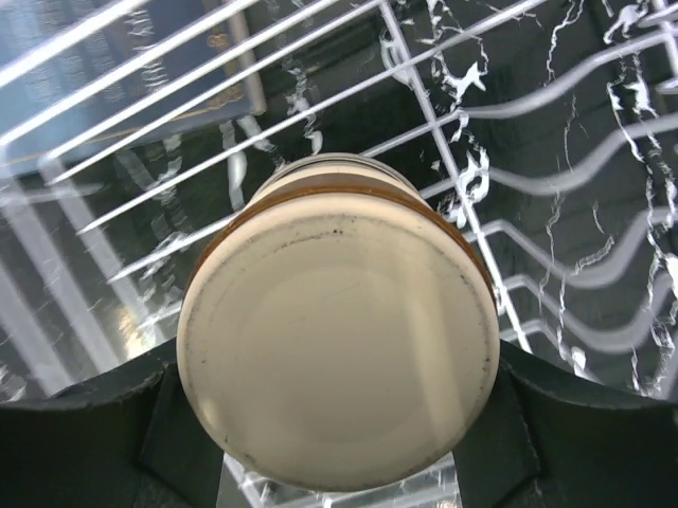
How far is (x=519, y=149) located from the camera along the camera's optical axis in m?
0.222

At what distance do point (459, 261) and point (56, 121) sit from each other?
242 millimetres

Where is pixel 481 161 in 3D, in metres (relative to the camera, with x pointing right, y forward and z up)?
(0.075, 0.225, 0.053)

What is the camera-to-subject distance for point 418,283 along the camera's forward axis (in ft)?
0.254

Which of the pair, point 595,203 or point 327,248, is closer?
point 327,248

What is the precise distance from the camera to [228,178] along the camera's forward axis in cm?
23.7

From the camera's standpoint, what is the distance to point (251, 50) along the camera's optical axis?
215 millimetres

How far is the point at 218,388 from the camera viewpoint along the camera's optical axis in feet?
0.275

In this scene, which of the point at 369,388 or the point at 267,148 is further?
the point at 267,148

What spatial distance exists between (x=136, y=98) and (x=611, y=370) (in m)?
0.309

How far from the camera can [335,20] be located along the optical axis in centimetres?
21.4

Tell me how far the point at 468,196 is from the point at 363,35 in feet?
0.335

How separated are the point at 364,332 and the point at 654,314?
0.234m

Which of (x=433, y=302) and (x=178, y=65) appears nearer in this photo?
(x=433, y=302)

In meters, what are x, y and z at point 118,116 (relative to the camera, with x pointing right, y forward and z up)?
(-0.119, 0.217, 0.075)

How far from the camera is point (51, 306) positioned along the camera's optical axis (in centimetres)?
26.3

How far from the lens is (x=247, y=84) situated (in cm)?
21.7

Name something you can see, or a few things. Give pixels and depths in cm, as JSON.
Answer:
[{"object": "upturned cream cup", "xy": [339, 349], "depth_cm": 8.1}]
